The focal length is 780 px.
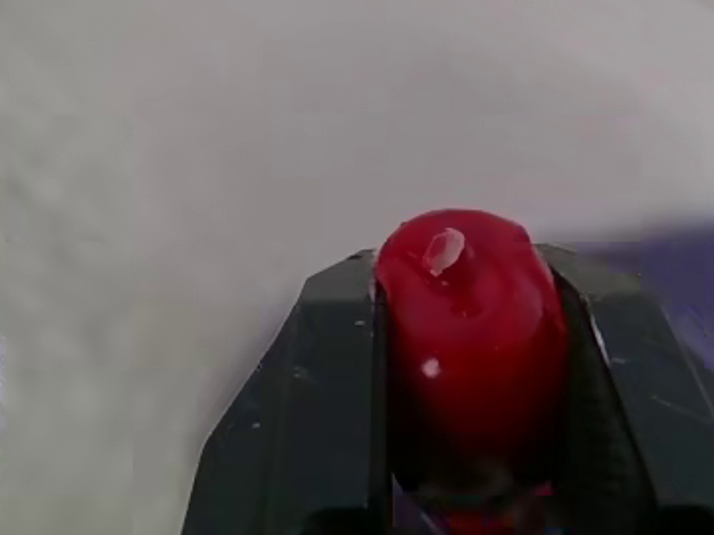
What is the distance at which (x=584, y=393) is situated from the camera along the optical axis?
0.071 meters

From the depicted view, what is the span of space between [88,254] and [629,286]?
0.188 m

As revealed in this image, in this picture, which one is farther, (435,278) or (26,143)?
(26,143)

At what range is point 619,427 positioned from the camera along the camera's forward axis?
0.208 feet

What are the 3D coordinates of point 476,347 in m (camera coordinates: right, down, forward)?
(0.011, 0.007, 0.072)

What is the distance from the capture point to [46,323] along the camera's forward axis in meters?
0.226

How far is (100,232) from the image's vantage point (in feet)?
0.770

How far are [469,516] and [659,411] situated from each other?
27 mm

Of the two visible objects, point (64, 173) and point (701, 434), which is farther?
point (64, 173)

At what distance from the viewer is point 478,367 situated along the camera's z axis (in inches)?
2.83

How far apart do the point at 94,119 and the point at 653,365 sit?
0.221 meters

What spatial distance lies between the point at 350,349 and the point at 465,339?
0.011 metres

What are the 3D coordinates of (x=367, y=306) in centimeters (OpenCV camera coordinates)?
(0.1, 0.4, 7.5)

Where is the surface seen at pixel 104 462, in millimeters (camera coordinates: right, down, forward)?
(-66, 51, 211)

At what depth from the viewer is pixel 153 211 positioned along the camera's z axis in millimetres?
238

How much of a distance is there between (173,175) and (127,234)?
0.023 m

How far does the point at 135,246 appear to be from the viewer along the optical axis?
0.765ft

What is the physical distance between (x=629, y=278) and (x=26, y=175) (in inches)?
8.34

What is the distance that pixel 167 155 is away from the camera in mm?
245

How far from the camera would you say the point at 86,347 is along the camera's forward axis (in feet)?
0.728

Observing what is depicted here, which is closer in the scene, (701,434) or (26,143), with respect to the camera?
(701,434)
